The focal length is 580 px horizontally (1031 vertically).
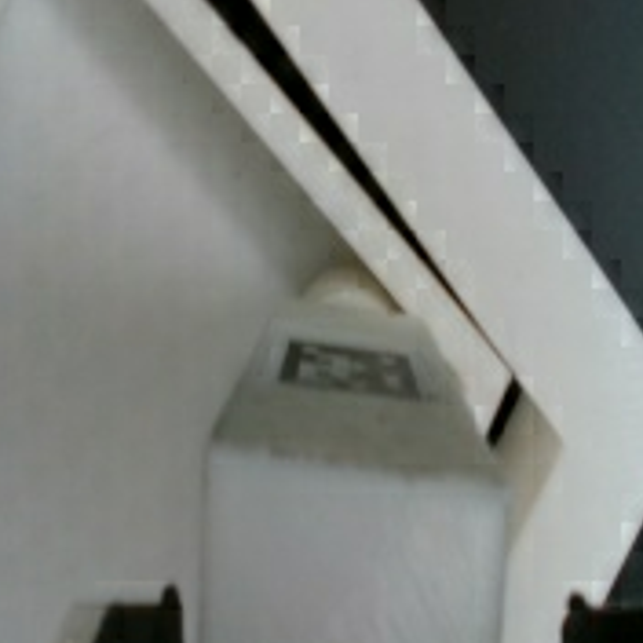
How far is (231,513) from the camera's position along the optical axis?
0.197 ft

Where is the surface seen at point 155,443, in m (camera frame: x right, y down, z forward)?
(-0.043, 0.018, 0.149)

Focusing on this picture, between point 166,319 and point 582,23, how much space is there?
0.110m

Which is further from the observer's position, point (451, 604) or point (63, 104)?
point (63, 104)

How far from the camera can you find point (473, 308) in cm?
11.7

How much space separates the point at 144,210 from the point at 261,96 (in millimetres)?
43

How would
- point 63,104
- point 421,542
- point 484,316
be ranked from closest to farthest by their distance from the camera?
point 421,542, point 484,316, point 63,104

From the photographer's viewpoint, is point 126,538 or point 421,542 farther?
point 126,538

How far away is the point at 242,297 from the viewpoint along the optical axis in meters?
0.144

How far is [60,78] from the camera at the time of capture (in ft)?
0.470

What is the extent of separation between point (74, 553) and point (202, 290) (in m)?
0.053

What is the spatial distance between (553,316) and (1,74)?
0.434ft

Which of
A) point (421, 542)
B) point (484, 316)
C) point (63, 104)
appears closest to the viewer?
point (421, 542)

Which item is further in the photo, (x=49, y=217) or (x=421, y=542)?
(x=49, y=217)

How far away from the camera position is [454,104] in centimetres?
11.2

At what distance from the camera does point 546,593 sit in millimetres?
123

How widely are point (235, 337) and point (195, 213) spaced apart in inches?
0.78

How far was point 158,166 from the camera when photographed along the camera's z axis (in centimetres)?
14.3

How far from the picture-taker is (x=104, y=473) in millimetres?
151

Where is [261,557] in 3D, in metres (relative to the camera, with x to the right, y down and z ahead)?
(-0.006, 0.014, 0.061)

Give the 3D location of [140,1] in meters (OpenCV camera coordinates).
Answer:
(-0.043, -0.043, 0.141)

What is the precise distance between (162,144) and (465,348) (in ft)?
0.255

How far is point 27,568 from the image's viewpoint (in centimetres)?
15.4
